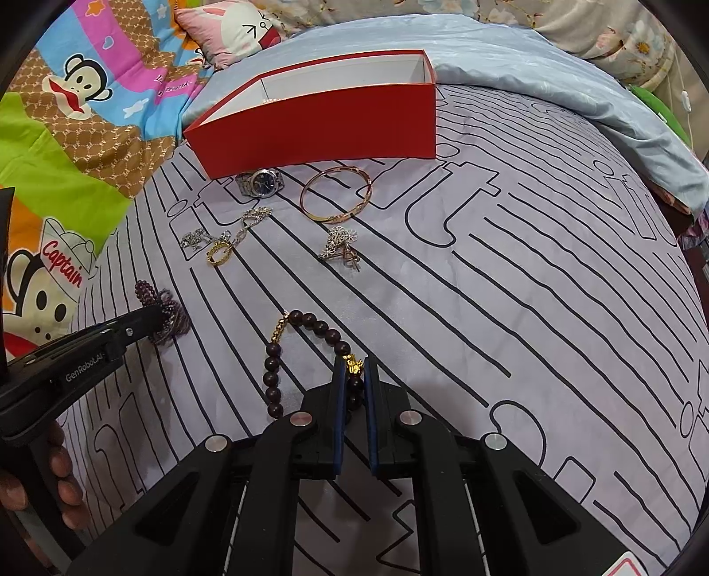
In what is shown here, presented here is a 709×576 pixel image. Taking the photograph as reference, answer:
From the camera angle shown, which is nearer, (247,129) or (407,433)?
(407,433)

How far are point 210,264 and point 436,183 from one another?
17.6 cm

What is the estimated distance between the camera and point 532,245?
14.4 centimetres

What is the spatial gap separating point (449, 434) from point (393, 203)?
152 mm

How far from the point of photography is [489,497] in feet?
0.16

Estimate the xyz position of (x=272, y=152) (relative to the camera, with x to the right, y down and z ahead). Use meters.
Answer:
(-0.073, -0.129, 0.211)

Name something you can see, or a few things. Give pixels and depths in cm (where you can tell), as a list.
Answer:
- dark wooden bead bracelet (310, 321)
- light blue sheet (554, 71)
- red open box (319, 129): 18.6 cm

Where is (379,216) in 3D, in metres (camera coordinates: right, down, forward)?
(0.015, -0.053, 0.174)

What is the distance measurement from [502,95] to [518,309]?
1.077 feet

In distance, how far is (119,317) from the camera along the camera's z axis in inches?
4.83

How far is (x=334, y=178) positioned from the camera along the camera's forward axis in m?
0.20

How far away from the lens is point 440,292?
0.467 feet

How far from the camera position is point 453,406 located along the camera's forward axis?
4.46 inches

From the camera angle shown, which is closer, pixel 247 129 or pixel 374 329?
pixel 374 329

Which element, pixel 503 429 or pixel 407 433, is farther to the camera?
pixel 503 429

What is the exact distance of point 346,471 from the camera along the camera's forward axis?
0.350ft

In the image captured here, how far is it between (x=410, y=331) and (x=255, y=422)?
0.301 ft

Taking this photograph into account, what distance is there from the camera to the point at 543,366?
11.1cm
